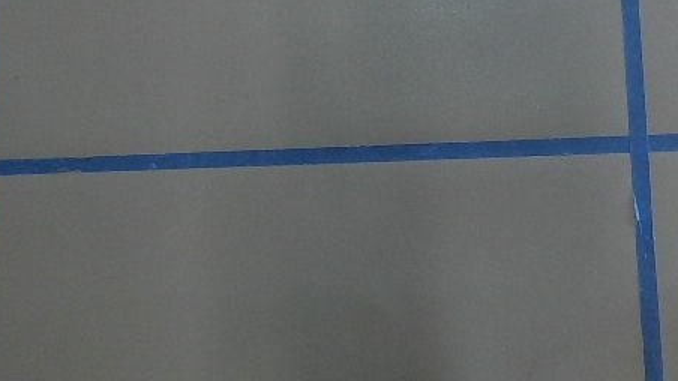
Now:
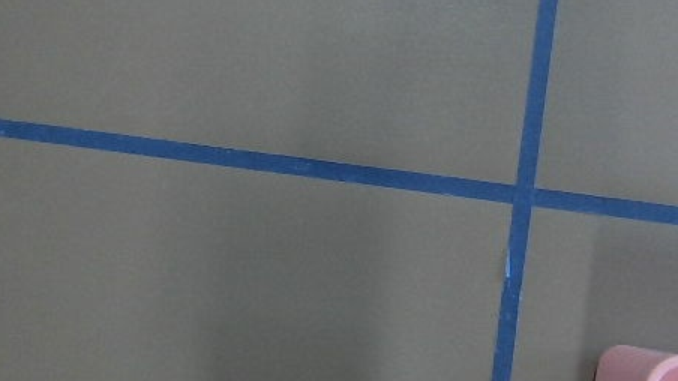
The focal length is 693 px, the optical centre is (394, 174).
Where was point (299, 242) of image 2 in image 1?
[438, 220]
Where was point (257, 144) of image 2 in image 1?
[384, 139]
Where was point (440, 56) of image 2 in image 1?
[536, 30]
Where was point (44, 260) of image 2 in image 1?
[209, 275]
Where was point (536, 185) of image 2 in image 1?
[648, 132]
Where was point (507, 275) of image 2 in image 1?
[638, 218]
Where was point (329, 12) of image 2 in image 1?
[427, 9]
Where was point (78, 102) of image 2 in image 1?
[216, 129]
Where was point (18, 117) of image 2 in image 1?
[165, 152]
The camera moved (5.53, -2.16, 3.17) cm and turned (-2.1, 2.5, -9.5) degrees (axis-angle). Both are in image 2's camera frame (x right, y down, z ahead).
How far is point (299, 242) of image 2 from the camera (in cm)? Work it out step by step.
In image 1: (438, 220)
Lens distortion: small
With the camera's turn undone = (438, 220) rotated by (2.1, -2.5, 9.5) degrees = (402, 199)
Shift in x = 402 - 299 = 103 px
Pixels from centre = 402 - 394 = 8 px
Depth = (focal length * move right - pixels from centre * move ahead) / shift = (693 * 5.53 - 8 * 3.17) / 103 = (3832.29 - 25.36) / 103 = 3806.93 / 103 = 37.0 cm
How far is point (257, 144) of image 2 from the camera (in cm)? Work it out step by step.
In image 1: (384, 139)
Lens distortion: small
With the camera's turn undone = (384, 139) rotated by (2.1, -2.5, 9.5) degrees = (362, 110)
Shift in x = 362 - 257 = 105 px
Pixels from centre = 362 - 394 = -32 px
Depth = (focal length * move right - pixels from centre * move ahead) / shift = (693 * 5.53 - (-32) * 3.17) / 105 = (3832.29 - (-101.44)) / 105 = 3933.73 / 105 = 37.5 cm
